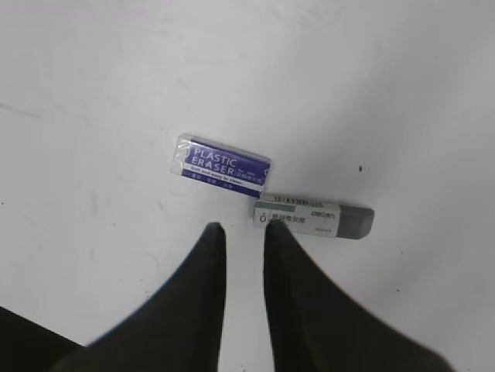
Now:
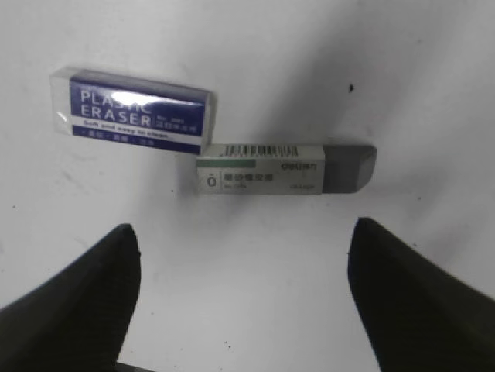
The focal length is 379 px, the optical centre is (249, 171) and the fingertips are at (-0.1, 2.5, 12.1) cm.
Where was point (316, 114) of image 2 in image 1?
[337, 183]
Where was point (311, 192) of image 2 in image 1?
[328, 235]
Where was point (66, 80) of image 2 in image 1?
[188, 140]
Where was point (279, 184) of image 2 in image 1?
[308, 226]
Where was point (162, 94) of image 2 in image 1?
[244, 156]
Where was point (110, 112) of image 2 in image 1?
[209, 163]
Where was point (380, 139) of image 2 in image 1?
[377, 206]
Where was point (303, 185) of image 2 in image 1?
[324, 229]
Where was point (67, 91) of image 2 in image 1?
[187, 147]
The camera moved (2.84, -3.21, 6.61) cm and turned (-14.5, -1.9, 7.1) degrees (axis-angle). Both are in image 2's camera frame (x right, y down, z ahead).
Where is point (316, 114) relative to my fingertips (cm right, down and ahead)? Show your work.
Match in image 1: (337, 183)
Lens distortion: small
With the camera's turn undone = (337, 183) rotated by (14.5, 1.9, -7.1) degrees = (348, 73)
Parallax in y = 73 - 114 = -41 px
Pixels from centre = 73 - 171 = -98 px
Depth = (focal length * move down - pixels from centre * move ahead) / parallax = (379 * (-3.21) - (-98) * 6.61) / (-41) = (-1216.59 - (-647.78)) / (-41) = -568.81 / (-41) = 13.9 cm
Right of the camera = (x - centre x) * depth / focal length = (316 - 249) * 13.9 / 379 = 2.5 cm
Down from the camera = (y - centre y) * depth / focal length = (114 - 171) * 13.9 / 379 = -2.1 cm
Offset = (right, down, depth) - fingertips = (2.5, -2.1, 13.9) - (-0.1, 2.5, 12.1) = (2.6, -4.6, 1.8) cm
Is that point where the fingertips would close? no
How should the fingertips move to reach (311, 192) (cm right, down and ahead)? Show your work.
Match in image 1: (328, 235)
Lens distortion: small
With the camera's turn undone = (328, 235) rotated by (14.5, 1.9, -7.1) degrees = (342, 128)
Parallax in y = 128 - 192 = -64 px
Pixels from centre = 128 - 171 = -43 px
Depth = (focal length * move down - pixels from centre * move ahead) / parallax = (379 * (-3.21) - (-43) * 6.61) / (-64) = (-1216.59 - (-284.23)) / (-64) = -932.36 / (-64) = 14.6 cm
Right of the camera = (x - centre x) * depth / focal length = (311 - 249) * 14.6 / 379 = 2.4 cm
Down from the camera = (y - centre y) * depth / focal length = (192 - 171) * 14.6 / 379 = 0.8 cm
Offset = (right, down, depth) - fingertips = (2.4, 0.8, 14.6) - (-0.1, 2.5, 12.1) = (2.5, -1.7, 2.5) cm
Is that point where the fingertips would close? no
